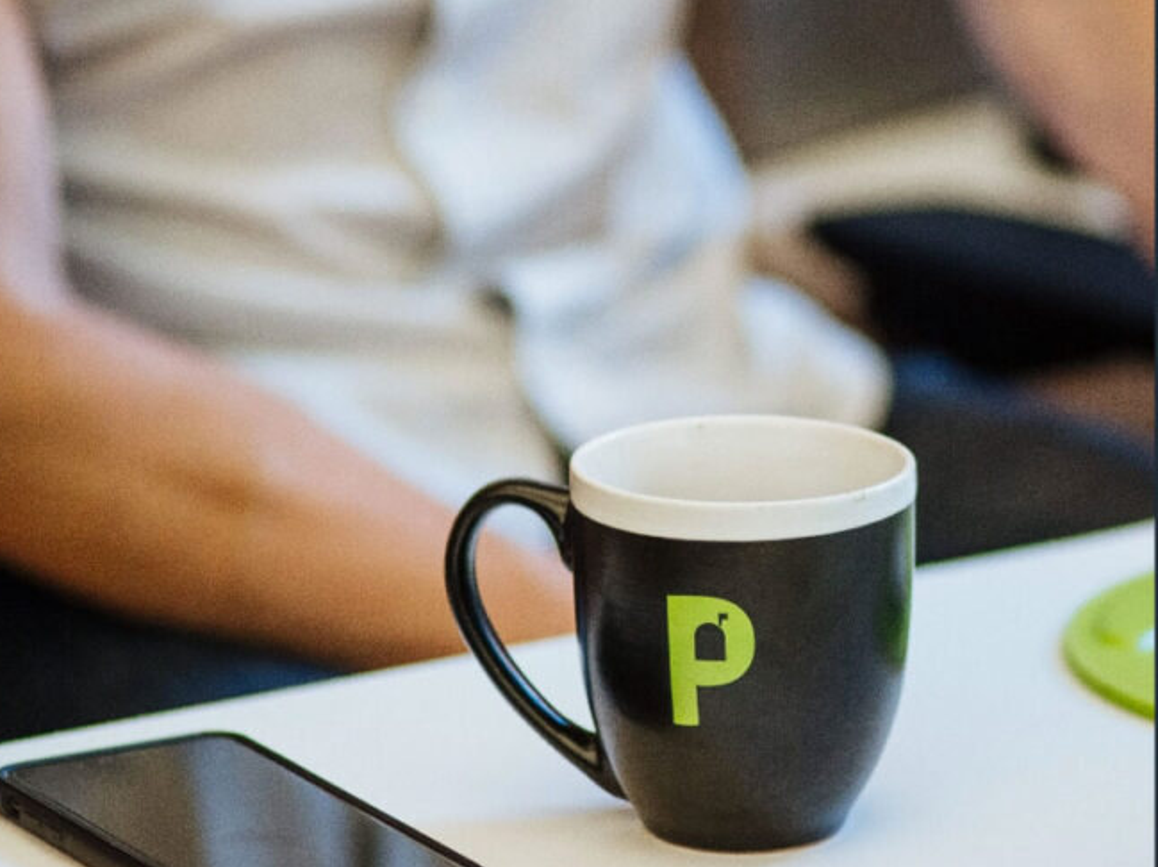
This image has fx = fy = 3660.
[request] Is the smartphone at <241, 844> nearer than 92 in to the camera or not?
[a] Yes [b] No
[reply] a
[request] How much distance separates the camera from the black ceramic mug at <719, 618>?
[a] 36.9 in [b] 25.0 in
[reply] a
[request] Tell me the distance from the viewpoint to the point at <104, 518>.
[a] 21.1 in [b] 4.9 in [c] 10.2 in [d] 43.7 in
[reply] d
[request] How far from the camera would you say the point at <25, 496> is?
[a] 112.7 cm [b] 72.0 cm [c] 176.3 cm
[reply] a
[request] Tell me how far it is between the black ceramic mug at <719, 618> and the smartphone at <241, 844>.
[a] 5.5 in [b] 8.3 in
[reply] a
